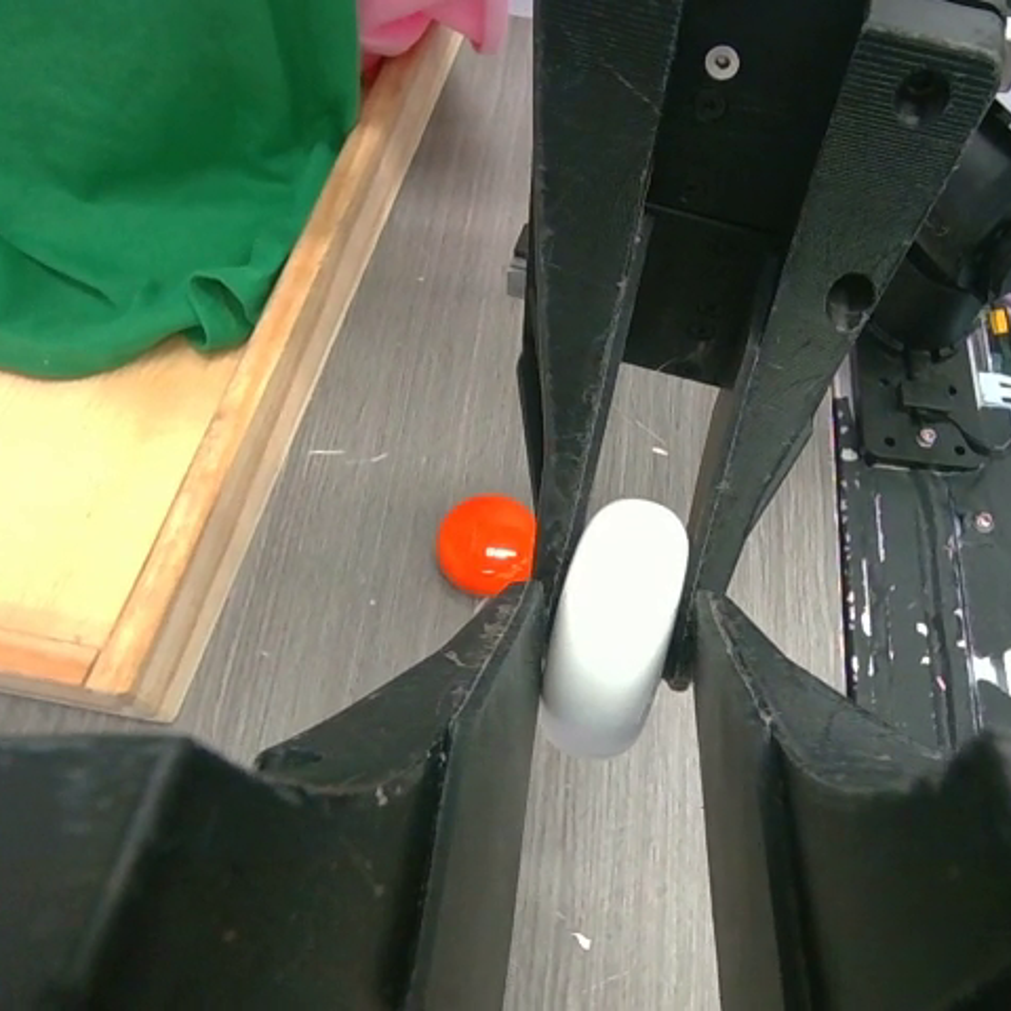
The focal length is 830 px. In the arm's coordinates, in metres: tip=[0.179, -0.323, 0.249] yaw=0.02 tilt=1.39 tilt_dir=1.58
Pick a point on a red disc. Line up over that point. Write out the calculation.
Red disc: at (487, 536)
Spot straight below the gripper: (613, 602)
Offset right in the picture ≈ -0.044 m
Offset up in the picture ≈ 0.115 m
Picture right, in the arm's axes = (cos(yaw), sin(yaw)) = (cos(0.02), sin(0.02)) = (1.000, 0.020)
Picture up, in the arm's axes = (-sin(yaw), cos(yaw)) = (-0.020, 1.000)
Move = offset right · picture right + offset up · picture up = -0.044 · (1.000, 0.020) + 0.115 · (-0.020, 1.000) = (-0.046, 0.114) m
New position = tip + move = (0.179, -0.323) + (-0.046, 0.114) = (0.133, -0.209) m
Length of the move = √((-0.046)² + 0.114²) = 0.123 m
Lined up before the move (within 0.02 m)? 0.123 ≥ 0.02, so no
